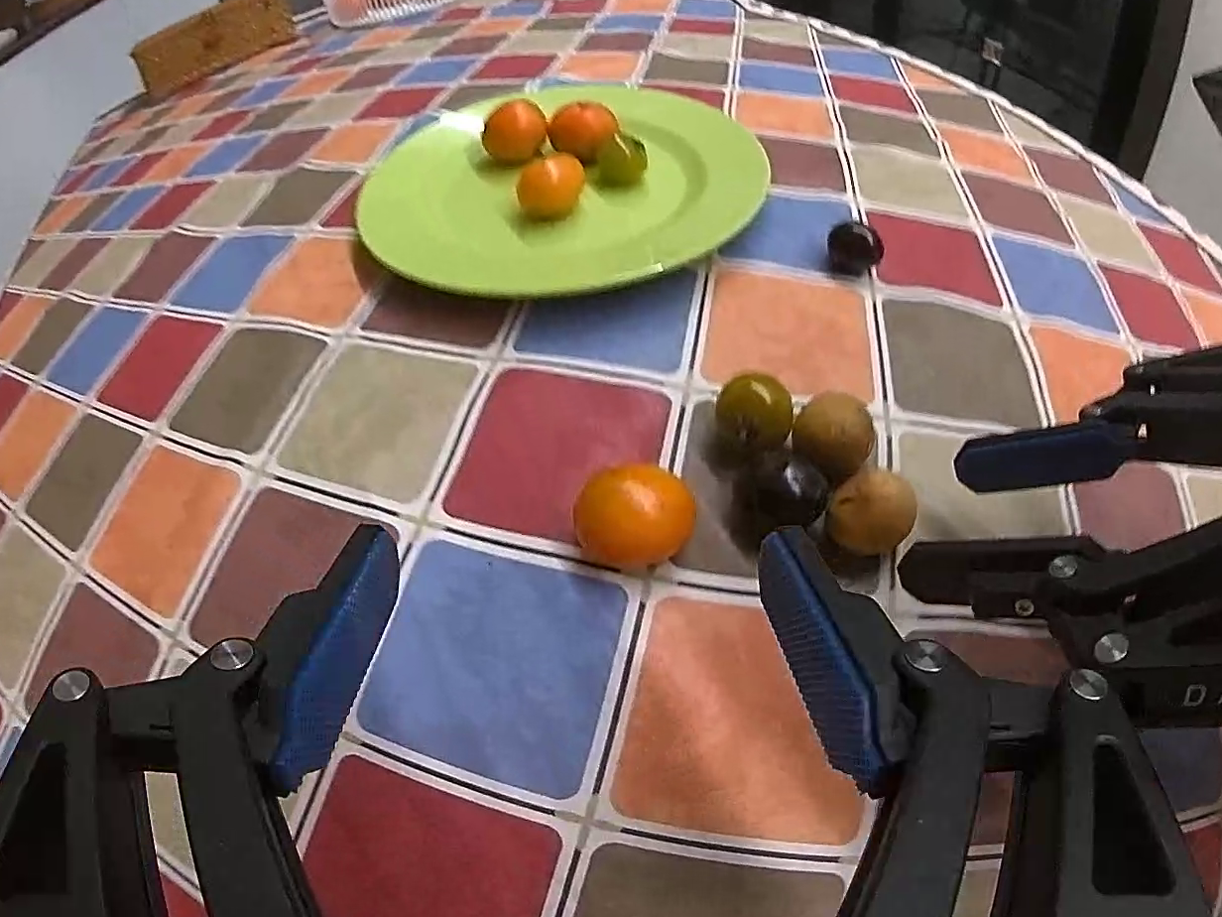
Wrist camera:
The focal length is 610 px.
Q: Which way across the photo must the wicker box at x=246, y=26 be dragged so that it reaches the orange at x=637, y=509? Answer right or left.
A: Right.
Q: To bring the green plate at x=438, y=213 to the wicker box at x=246, y=26, is the motion to the right or to the left in the image?
A: Left.
Q: Which way, left or right, should the green fruit at x=753, y=420 be dragged across the image to reach the green plate at x=438, y=213?
A: Left.
Q: i need to know: does the wicker box at x=246, y=26 go farther from the camera or closer to the camera when it's moved to the green fruit at x=753, y=420?
A: Closer.
Q: Is the orange at x=637, y=509 slimmer than 8.4 cm? (yes/no)
A: Yes.
Q: Using the green plate at x=438, y=213 as the origin, is the green fruit at x=753, y=420 up or down along the image's vertical axis?
A: Down.
